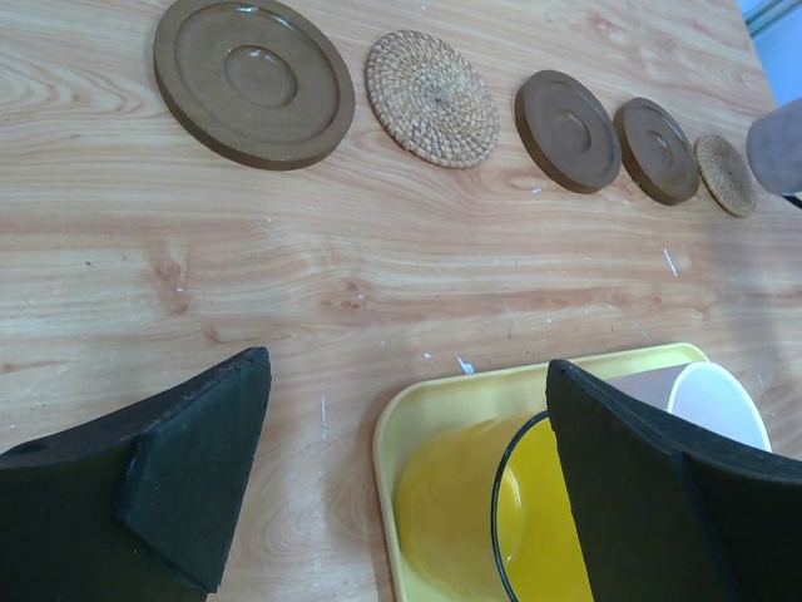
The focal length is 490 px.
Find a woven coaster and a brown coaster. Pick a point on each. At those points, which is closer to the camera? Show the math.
Woven coaster: pixel (432, 103), depth ≈ 33.6 cm
Brown coaster: pixel (252, 78), depth ≈ 27.2 cm
Compare the depths: 27.2 < 33.6
Closer to the camera: brown coaster
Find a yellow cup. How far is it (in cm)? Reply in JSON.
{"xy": [485, 527], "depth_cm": 17.6}
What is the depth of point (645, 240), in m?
0.42
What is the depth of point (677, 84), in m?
0.54
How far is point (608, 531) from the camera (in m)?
0.10
